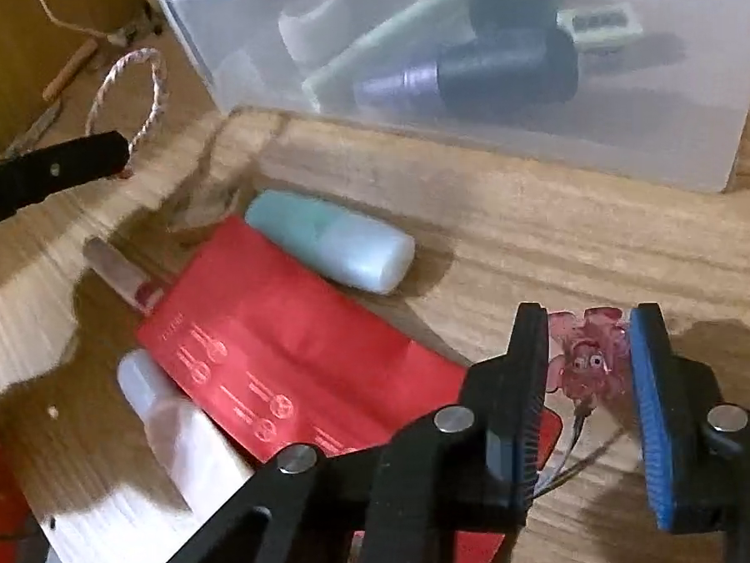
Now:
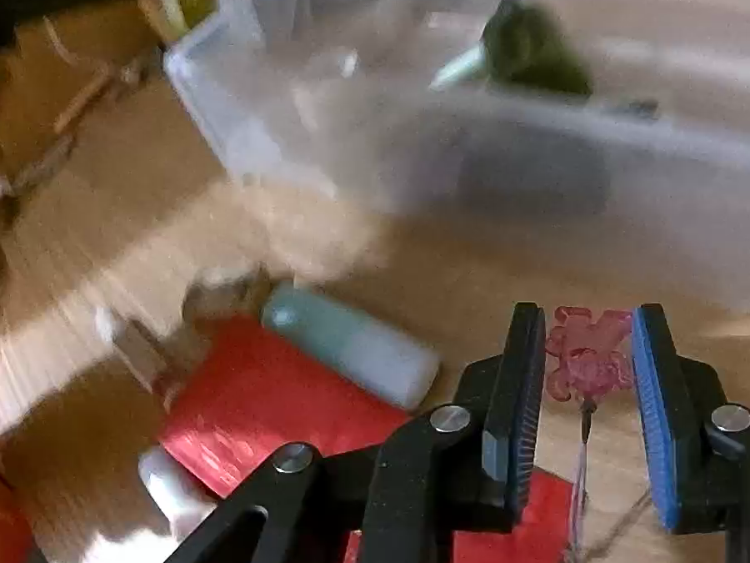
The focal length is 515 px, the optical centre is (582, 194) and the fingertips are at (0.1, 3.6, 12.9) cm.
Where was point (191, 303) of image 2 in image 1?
[175, 219]
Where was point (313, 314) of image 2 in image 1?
[293, 211]
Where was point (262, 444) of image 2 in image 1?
[239, 344]
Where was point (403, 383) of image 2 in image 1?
[378, 264]
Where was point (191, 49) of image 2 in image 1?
out of view
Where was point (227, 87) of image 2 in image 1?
[215, 22]
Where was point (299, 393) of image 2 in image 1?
[277, 287]
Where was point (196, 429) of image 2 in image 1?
[174, 331]
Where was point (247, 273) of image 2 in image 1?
[232, 185]
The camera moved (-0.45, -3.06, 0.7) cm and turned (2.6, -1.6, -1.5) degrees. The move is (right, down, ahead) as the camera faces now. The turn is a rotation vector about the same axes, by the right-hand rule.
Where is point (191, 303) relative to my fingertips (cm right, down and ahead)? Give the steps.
Match in image 1: (175, 219)
Lens distortion: too large to triangulate
Estimated depth ≈ 16.0 cm
Right of the camera ≈ -15.8 cm
Down from the camera ≈ 4.4 cm
Offset = (right, down, depth) - fingertips = (-15.8, 4.4, 16.0) - (0.1, 3.6, 12.9) = (-15.9, 0.8, 3.1) cm
Between the fingers? no
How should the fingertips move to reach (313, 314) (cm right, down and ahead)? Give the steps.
Match in image 1: (293, 211)
Lens distortion: too large to triangulate
Estimated depth ≈ 15.7 cm
Right of the camera ≈ -9.3 cm
Down from the camera ≈ 4.1 cm
Offset = (right, down, depth) - fingertips = (-9.3, 4.1, 15.7) - (0.1, 3.6, 12.9) = (-9.4, 0.5, 2.8) cm
Between the fingers? no
